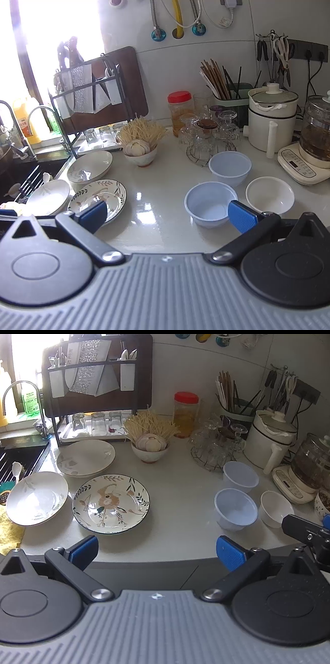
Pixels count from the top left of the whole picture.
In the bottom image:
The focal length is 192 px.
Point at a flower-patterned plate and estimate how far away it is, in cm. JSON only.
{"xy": [110, 504], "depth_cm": 45.8}
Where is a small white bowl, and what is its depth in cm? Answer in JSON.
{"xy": [276, 508], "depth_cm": 49.6}
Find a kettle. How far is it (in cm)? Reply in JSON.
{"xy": [310, 471], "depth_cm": 49.3}
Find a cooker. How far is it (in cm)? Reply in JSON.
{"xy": [270, 441], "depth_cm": 56.0}
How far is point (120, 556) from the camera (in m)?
0.374
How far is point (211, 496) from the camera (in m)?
0.524
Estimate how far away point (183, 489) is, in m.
0.530
